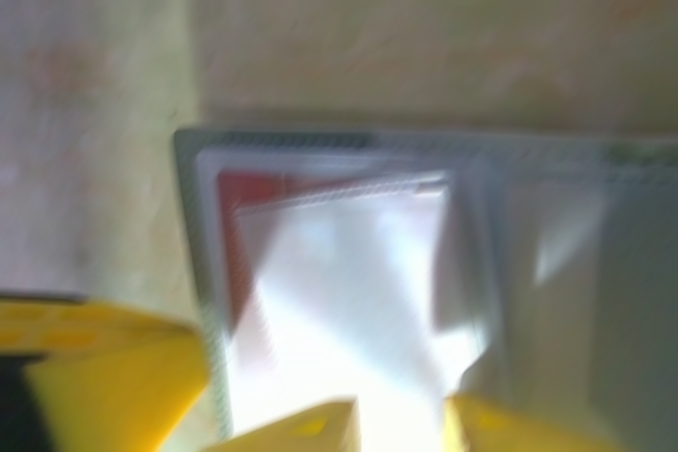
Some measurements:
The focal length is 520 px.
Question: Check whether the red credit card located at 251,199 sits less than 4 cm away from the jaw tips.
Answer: nope

